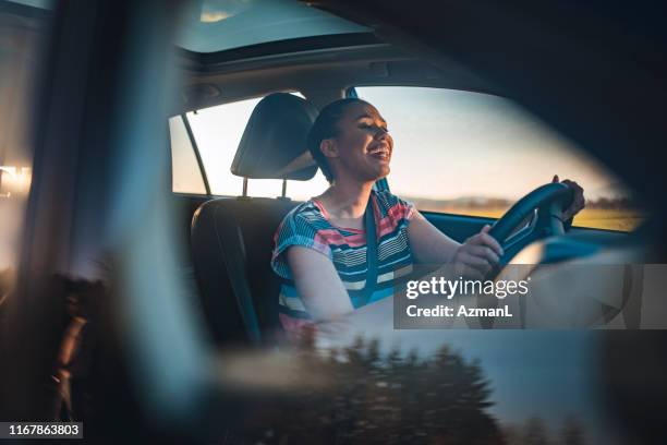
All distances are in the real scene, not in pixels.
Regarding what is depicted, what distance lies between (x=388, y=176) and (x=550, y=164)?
289 mm

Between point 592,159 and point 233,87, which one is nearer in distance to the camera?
point 592,159

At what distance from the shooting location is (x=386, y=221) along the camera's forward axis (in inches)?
53.4

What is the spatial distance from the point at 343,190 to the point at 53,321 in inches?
26.4

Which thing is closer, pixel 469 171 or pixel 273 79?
pixel 469 171

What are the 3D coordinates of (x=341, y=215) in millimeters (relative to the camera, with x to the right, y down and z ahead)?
(16, -14, 1426)

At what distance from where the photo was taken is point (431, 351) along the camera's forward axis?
1.24 metres

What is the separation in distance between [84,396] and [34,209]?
426 mm

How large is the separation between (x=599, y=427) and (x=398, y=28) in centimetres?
73

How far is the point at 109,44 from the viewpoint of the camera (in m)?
1.57

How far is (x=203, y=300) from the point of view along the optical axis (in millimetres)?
1572

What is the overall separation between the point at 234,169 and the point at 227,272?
28cm

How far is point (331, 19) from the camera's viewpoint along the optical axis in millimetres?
1366

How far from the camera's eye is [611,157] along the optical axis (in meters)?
1.15

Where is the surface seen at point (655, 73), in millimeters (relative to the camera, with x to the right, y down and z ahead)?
(500, -231, 1130)

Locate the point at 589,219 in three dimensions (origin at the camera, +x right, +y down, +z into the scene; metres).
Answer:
(0.42, 0.00, 1.20)

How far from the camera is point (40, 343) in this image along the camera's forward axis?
5.02 feet

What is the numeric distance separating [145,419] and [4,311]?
1.35 feet

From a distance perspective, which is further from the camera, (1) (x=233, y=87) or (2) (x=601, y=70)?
(1) (x=233, y=87)

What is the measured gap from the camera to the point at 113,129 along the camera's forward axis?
5.08 feet

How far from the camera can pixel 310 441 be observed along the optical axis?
4.17ft
